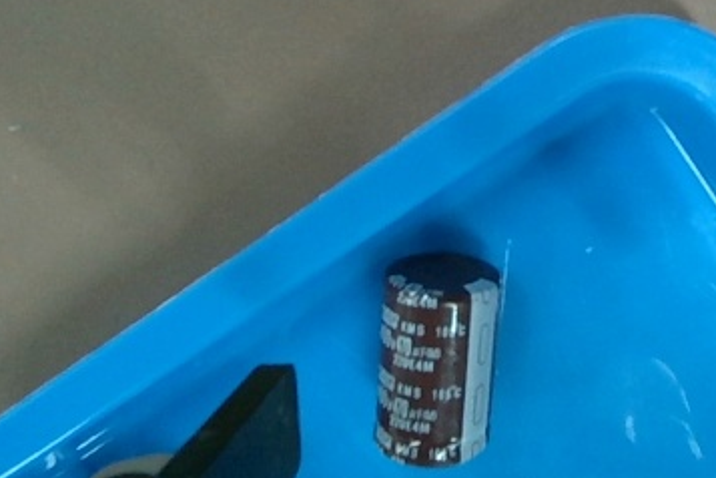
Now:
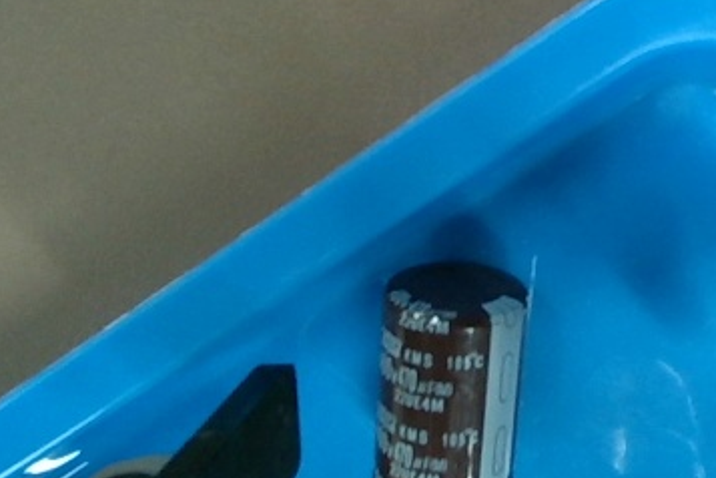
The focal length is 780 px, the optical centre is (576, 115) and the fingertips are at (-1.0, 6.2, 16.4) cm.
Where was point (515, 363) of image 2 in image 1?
[491, 332]
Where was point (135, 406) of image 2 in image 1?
[157, 389]
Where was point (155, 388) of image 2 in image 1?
[176, 372]
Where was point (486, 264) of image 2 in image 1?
[466, 253]
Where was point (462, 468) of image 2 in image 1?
[448, 418]
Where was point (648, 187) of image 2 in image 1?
[600, 188]
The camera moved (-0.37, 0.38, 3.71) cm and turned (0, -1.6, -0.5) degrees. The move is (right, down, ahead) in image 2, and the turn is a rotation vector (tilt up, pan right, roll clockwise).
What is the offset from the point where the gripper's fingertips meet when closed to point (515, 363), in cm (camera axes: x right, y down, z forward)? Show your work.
Same point in image 1: (491, 332)
Lens distortion: small
Corrected for the turn = (491, 332) rotated by (0, 1.6, 0.5) degrees = (511, 331)
Parallax in y = 331 − 363 = -32 px
Pixels from centre = 331 − 115 = 216 px
Depth = (focal length × move down − pixels from centre × move ahead) ÷ parallax = (780 × 0.38 − 216 × 3.71) ÷ (-32) = (296.4 − 801.36) ÷ (-32) = -504.96 ÷ (-32) = 15.8 cm
Right of the camera = (x − centre x) × depth ÷ focal length = (515 − 576) × 15.8 ÷ 780 = -1.2 cm
Down from the camera = (y − centre y) × depth ÷ focal length = (363 − 115) × 15.8 ÷ 780 = 5.0 cm
From the fingertips = (right, down, depth) − fingertips = (-1.2, 5.0, 15.8) − (-1.0, 6.2, 16.4) = (-0.2, -1.2, -0.6) cm
If I closed now, would that point be between the fingertips? maybe
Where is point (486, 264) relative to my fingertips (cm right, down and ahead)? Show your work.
Same point in image 1: (466, 253)
Lens distortion: small
Corrected for the turn = (466, 253) rotated by (0, 1.6, 0.5) degrees = (487, 252)
Parallax in y = 252 − 264 = -12 px
Pixels from centre = 252 − 115 = 137 px
Depth = (focal length × move down − pixels from centre × move ahead) ÷ parallax = (780 × 0.38 − 137 × 3.71) ÷ (-12) = (296.4 − 508.27) ÷ (-12) = -211.87 ÷ (-12) = 17.7 cm
Right of the camera = (x − centre x) × depth ÷ focal length = (486 − 576) × 17.7 ÷ 780 = -2.0 cm
Down from the camera = (y − centre y) × depth ÷ focal length = (264 − 115) × 17.7 ÷ 780 = 3.4 cm
From the fingertips = (right, down, depth) − fingertips = (-2.0, 3.4, 17.7) − (-1.0, 6.2, 16.4) = (-1.0, -2.8, 1.3) cm
If I closed now, would that point be between the fingertips? no
